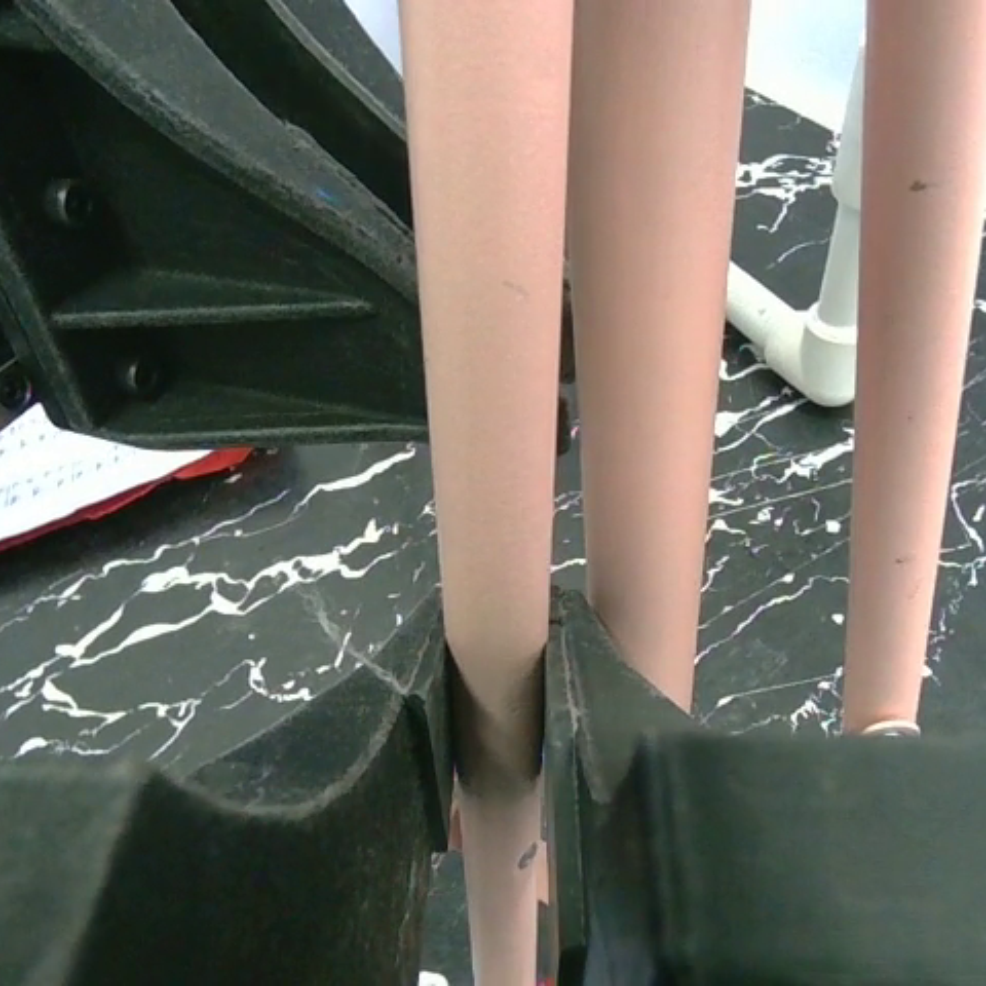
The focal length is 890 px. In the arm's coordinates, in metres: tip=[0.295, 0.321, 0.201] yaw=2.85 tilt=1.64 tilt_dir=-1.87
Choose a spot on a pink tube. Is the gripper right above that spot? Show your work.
Pink tube: pixel (658, 72)
Where the gripper would land: (569, 961)
Gap right in the picture ≈ 0.026 m
Gap up in the picture ≈ 0.000 m
Picture right, in the arm's axes = (cos(yaw), sin(yaw)) = (cos(2.85), sin(2.85)) = (-0.958, 0.287)
Picture up, in the arm's axes = (-sin(yaw), cos(yaw)) = (-0.287, -0.958)
Move = gap right · picture right + gap up · picture up = 0.026 · (-0.958, 0.287) + 0.000 · (-0.287, -0.958) = (-0.025, 0.007) m
Target = tip + move = (0.295, 0.321) + (-0.025, 0.007) = (0.270, 0.328) m
Distance to move = √((-0.025)² + 0.007²) = 0.026 m
Lined up (within 0.02 m)? 0.026 ≥ 0.02, so no
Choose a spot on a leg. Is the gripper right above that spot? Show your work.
Leg: pixel (483, 46)
Where the gripper would land: (569, 961)
Gap right in the picture ≈ 0.010 m (as if seen from straight overhead; perspective puts the point's pixel left of the landing spot)
Gap up in the picture ≈ -0.017 m (as if seen from straight overhead; perspective puts the point's pixel above the landing spot)
Picture right, in the arm's axes = (cos(yaw), sin(yaw)) = (cos(2.85), sin(2.85)) = (-0.958, 0.287)
Picture up, in the arm's axes = (-sin(yaw), cos(yaw)) = (-0.287, -0.958)
Move = gap right · picture right + gap up · picture up = 0.010 · (-0.958, 0.287) + (-0.017) · (-0.287, -0.958) = (-0.005, 0.019) m
Target = tip + move = (0.295, 0.321) + (-0.005, 0.019) = (0.290, 0.340) m
Distance to move = √((-0.005)² + 0.019²) = 0.01965 m
Lined up (within 0.02 m)? 0.01965 < 0.02, so yes
